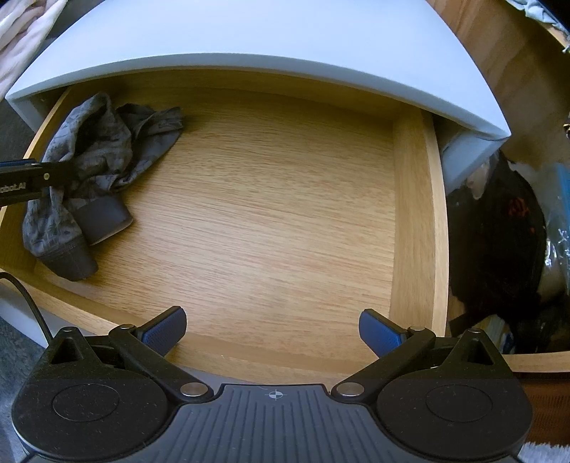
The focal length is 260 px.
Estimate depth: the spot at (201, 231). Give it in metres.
0.226 m
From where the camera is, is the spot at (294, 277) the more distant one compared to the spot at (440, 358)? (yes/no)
Yes
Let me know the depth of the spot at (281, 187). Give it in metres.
0.236 m
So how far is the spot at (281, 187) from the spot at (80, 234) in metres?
0.186 m
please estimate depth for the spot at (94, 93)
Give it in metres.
0.224 m
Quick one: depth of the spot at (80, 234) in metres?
0.182 m
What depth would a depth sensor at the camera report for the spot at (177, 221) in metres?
0.228 m
